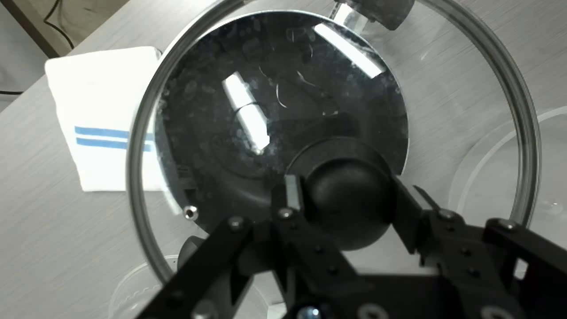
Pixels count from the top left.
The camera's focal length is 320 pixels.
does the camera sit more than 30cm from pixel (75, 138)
Yep.
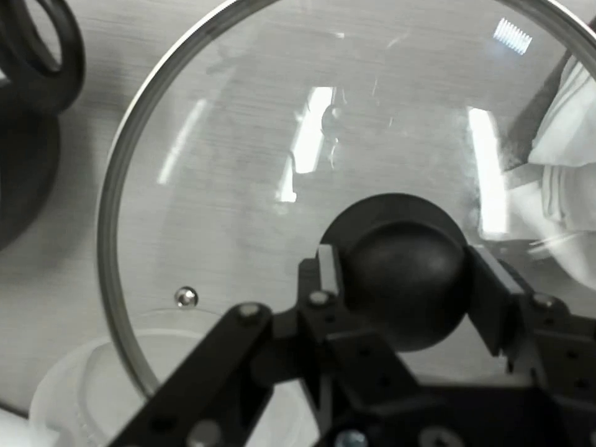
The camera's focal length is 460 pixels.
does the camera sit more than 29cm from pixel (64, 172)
Yep.
